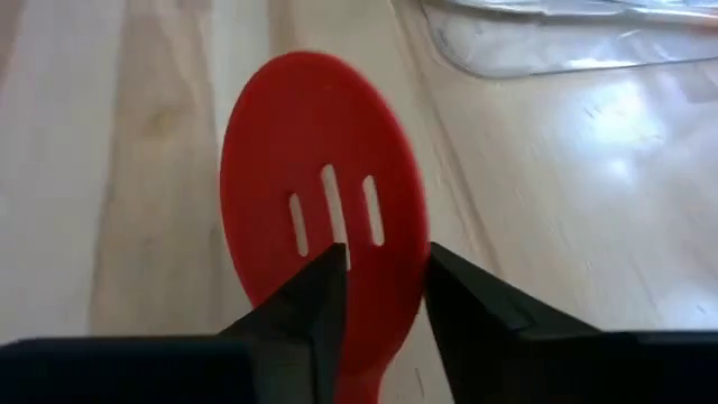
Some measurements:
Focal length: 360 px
how much further is the spot at pixel [596, 220] than the spot at pixel [290, 306] from the cam
Report lengths in m.

About 0.087 meters further away.

How far is the spot at pixel [383, 367] away from the spot at pixel [85, 254] (m)?

About 0.111 meters, straight-line.

What depth would a depth sensor at the camera report for the spot at pixel [325, 245] (m)?

It's about 0.113 meters away.

So how far away from us is the spot at pixel [383, 367] in this picture (m)?

It's about 0.099 meters away.

what is distance of the spot at pixel [85, 254] to the camera
Report lengths in m.

It's 0.129 meters away.

Estimate the true distance between the spot at pixel [596, 220] and the spot at pixel [518, 65]. Report lengths in m.

Roughly 0.090 meters in a straight line.

Would the spot at pixel [369, 291] be farther from the viewpoint than the spot at pixel [518, 65]?

no

